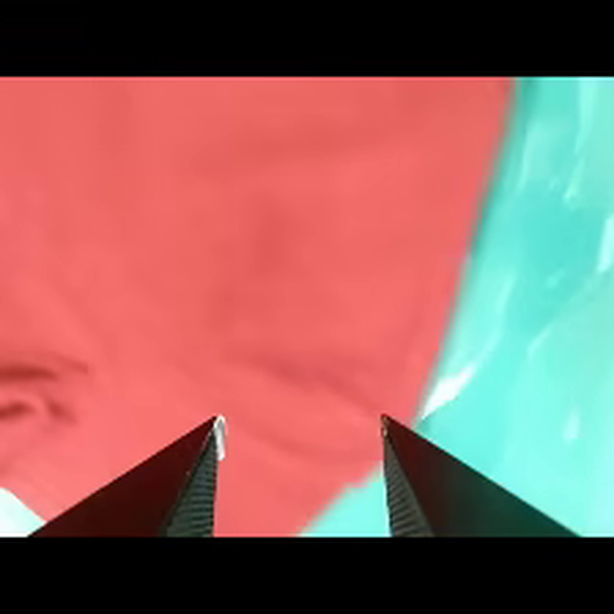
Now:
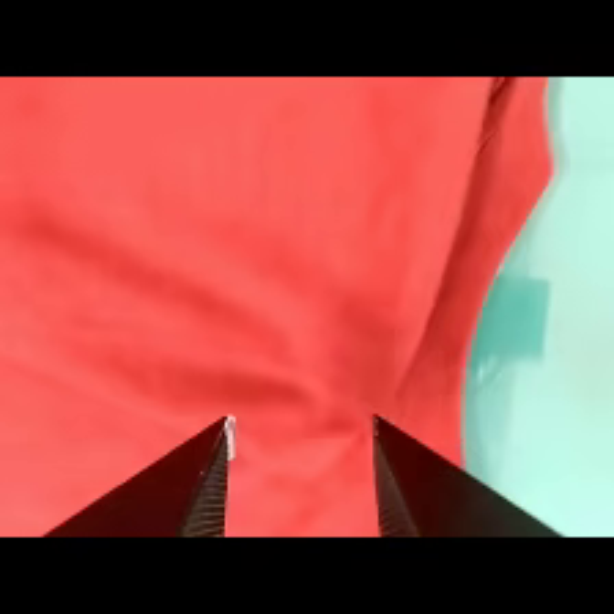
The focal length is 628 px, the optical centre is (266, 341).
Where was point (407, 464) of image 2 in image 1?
on the gripper
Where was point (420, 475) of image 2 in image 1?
on the gripper
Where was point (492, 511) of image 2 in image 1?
on the gripper
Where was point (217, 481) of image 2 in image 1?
on the gripper
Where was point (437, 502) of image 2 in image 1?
on the gripper
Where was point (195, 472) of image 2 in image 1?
on the gripper
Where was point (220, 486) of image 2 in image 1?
on the gripper
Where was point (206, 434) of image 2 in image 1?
on the gripper
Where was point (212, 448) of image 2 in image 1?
on the gripper
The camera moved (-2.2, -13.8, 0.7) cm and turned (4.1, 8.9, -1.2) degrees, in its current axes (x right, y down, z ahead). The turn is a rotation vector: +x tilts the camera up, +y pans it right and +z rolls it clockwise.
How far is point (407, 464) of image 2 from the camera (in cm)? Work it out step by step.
Same point in image 1: it moves with the camera, so can't triangulate
Depth ≈ 13.6 cm
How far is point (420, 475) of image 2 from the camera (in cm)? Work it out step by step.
Same point in image 1: it moves with the camera, so can't triangulate
Depth ≈ 12.9 cm
